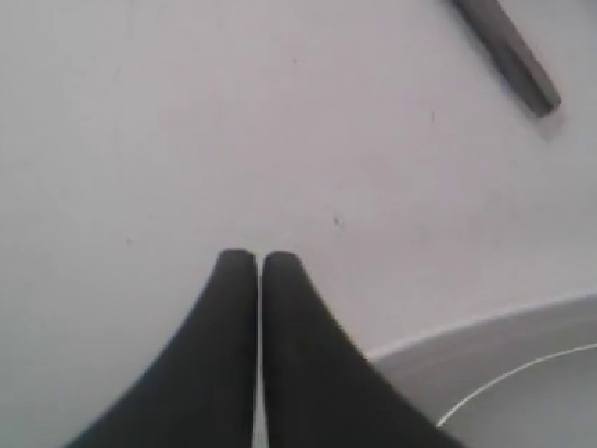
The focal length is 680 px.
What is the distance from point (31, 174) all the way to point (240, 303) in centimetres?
13.7

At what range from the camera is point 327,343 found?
0.098 meters

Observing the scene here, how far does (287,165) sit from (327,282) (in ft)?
0.130

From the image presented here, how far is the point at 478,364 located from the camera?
0.225m

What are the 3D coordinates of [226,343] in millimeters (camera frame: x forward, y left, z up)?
(97, 10, -17)

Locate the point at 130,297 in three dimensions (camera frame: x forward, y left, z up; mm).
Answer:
(227, 56, -24)

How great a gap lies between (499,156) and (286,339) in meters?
0.139

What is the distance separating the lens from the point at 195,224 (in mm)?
222

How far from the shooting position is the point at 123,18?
211 millimetres

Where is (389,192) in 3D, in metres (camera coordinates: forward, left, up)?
(0.219, -0.029, 0.010)

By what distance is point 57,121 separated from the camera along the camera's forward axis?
0.217 metres

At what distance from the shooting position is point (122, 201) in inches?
8.72

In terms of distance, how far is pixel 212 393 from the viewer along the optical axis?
85mm

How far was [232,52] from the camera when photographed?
214 millimetres

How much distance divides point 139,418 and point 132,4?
6.50 inches

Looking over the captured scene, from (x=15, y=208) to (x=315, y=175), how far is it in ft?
0.327

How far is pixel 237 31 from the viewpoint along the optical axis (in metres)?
0.212

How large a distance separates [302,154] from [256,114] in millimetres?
20
